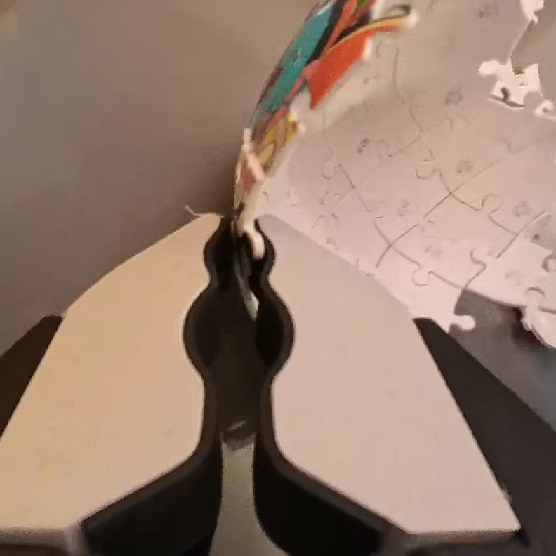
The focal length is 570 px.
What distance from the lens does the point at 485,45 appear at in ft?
0.514

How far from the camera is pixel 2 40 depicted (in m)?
0.132

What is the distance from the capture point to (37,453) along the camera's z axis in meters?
0.070

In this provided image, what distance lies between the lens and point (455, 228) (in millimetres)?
193

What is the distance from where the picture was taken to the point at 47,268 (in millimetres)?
130

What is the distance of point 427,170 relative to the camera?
0.591 feet

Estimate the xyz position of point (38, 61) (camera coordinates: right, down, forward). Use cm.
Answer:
(-6.0, -5.4, 13.6)

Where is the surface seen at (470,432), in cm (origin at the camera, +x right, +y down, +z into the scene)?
(2.5, 2.0, 7.7)

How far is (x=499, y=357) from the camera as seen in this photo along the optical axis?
23.1 centimetres

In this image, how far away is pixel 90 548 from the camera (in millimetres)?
62

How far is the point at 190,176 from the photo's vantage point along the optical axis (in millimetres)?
158
